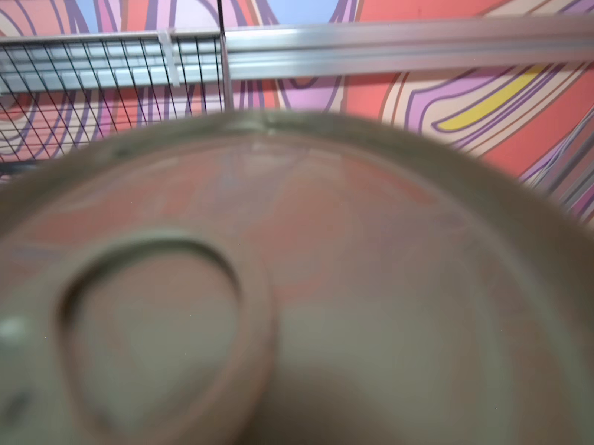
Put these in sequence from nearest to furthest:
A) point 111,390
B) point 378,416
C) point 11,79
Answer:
point 378,416 → point 111,390 → point 11,79

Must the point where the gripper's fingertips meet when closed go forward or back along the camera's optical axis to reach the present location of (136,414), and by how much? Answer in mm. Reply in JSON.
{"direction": "back", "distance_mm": 18}

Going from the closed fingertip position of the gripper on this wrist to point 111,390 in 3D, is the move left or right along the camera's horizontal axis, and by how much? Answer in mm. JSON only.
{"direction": "left", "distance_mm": 61}

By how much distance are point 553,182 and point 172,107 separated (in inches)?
18.74

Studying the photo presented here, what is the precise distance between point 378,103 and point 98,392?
0.302 metres

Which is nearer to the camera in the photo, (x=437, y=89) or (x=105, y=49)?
(x=105, y=49)

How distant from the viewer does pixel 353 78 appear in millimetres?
254

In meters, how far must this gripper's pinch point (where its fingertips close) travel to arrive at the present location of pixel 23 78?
0.241

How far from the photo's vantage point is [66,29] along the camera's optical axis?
178 millimetres

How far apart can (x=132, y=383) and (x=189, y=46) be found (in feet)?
0.629

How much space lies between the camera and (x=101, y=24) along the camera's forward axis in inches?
7.20

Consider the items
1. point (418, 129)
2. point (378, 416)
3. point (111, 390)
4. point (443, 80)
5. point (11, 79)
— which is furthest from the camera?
point (418, 129)

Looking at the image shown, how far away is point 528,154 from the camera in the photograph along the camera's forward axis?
1.186ft

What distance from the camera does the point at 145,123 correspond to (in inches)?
9.23

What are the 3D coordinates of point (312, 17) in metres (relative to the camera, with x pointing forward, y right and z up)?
(0.217, 0.011, 0.163)

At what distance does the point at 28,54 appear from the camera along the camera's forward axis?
0.145 meters

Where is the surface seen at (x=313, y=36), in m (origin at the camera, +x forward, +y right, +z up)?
(0.197, 0.011, 0.135)

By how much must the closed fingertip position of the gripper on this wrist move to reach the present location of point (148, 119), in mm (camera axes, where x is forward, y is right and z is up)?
(140, -136, 148)

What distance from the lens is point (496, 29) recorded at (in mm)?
228

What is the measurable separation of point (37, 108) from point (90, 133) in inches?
1.78

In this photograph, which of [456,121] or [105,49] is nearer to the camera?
[105,49]

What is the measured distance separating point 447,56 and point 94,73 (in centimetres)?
28.1

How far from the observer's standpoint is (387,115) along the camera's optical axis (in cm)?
28.8

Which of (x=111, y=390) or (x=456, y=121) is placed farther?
(x=456, y=121)

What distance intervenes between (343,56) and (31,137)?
0.308 m

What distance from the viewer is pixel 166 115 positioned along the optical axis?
9.22 inches

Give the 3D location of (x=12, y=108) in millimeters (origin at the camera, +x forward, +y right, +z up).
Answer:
(196, -268, 102)
